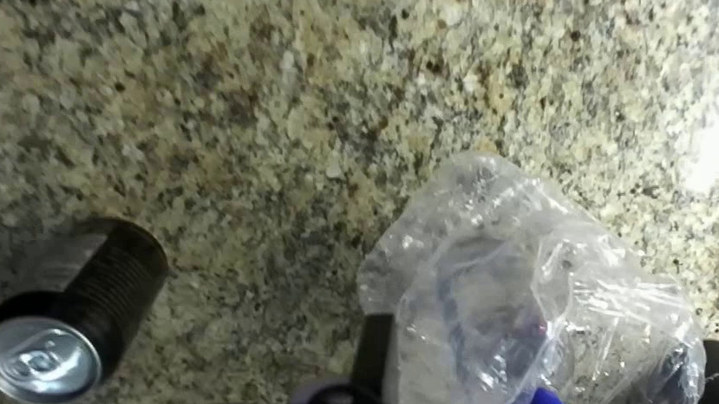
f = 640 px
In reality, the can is 6.3 centimeters wide.
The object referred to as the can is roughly 12.6 centimeters long.
